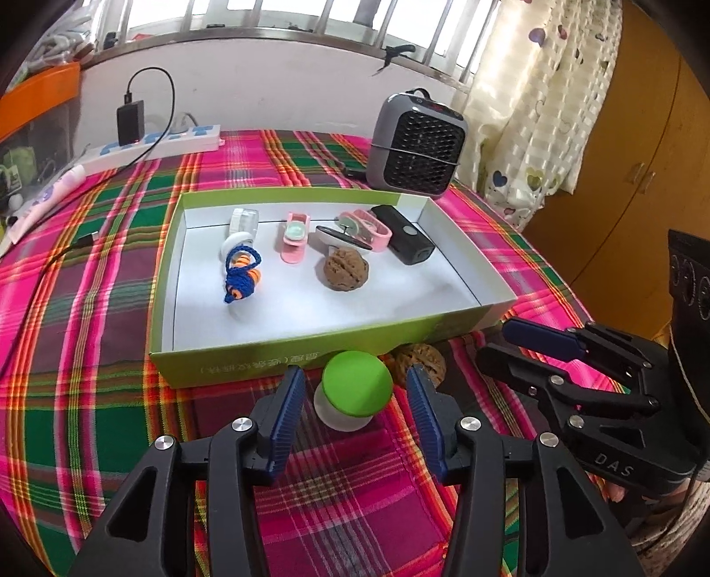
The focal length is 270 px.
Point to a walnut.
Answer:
[421,361]

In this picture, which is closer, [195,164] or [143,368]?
[143,368]

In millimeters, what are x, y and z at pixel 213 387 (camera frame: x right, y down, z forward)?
(-74, 45, 125)

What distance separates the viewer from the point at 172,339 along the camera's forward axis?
0.130 metres

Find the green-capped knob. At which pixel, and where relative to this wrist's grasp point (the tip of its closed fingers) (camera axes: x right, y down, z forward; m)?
(357, 385), offset (0.001, 0.002, -0.012)

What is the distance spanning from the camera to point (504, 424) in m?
0.153

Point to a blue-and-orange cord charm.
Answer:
(242, 275)

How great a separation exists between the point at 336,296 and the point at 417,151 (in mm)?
210

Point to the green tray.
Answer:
(311, 350)

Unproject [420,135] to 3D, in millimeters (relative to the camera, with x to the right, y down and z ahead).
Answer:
(74, -189, 264)

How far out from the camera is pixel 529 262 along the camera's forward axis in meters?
0.322

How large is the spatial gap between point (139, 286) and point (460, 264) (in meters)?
0.268

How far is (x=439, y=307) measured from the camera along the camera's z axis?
20.8cm

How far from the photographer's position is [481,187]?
70.9 centimetres

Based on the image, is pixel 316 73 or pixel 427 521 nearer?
pixel 427 521

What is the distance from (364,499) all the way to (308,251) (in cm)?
17.6

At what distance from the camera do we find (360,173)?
13.27 inches

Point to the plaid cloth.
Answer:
[67,355]

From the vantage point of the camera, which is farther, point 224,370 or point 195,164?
point 195,164

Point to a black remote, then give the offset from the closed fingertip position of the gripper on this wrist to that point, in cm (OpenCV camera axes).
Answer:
(401,239), offset (4.0, -8.8, 9.6)

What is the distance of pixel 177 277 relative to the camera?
0.158 meters

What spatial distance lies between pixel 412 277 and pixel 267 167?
23.4cm

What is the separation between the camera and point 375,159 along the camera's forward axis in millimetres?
289
